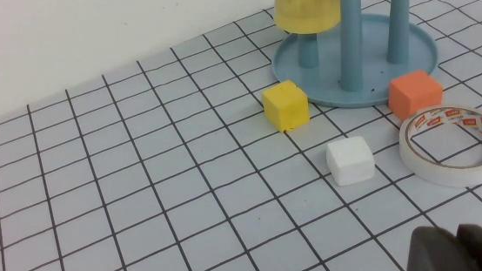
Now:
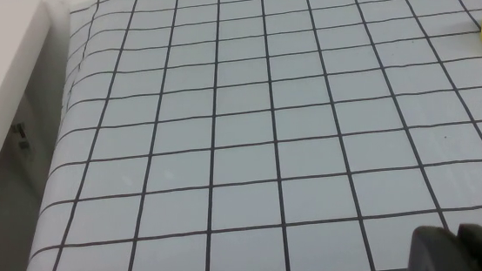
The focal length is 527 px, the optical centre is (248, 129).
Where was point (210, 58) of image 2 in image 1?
[41, 196]
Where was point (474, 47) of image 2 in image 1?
[263, 126]
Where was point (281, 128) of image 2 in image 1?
[126, 251]
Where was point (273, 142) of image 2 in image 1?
[122, 268]
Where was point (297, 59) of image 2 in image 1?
[123, 175]
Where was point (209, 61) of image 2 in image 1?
[41, 199]
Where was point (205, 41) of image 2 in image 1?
[32, 178]
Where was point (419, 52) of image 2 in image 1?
[223, 142]
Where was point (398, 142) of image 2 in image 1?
[226, 234]
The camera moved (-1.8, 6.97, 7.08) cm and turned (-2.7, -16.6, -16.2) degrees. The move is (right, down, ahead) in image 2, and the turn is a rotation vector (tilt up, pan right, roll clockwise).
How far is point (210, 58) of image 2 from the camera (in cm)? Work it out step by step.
Match in image 1: (41, 196)
Lens distortion: small
Corrected for the turn = (41, 196) rotated by (2.7, 16.6, 16.2) degrees = (196, 132)
Disparity in y = 132 - 58 = 74 px
Pixels from centre = 132 - 129 = 3 px
Depth = (focal length * move down - pixels from centre * move ahead) / disparity = (527 * 6.97 - 3 * 7.08) / 74 = (3673.19 - 21.24) / 74 = 3651.95 / 74 = 49.4 cm
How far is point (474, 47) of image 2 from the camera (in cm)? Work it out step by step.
Match in image 1: (263, 126)
Lens distortion: small
Corrected for the turn = (263, 126) rotated by (2.7, 16.6, 16.2) degrees = (423, 127)
Disparity in y = 127 - 47 = 80 px
Pixels from centre = 127 - 129 = -2 px
Depth = (focal length * move down - pixels from centre * move ahead) / disparity = (527 * 6.97 - (-2) * 7.08) / 80 = (3673.19 - (-14.16)) / 80 = 3687.35 / 80 = 46.1 cm
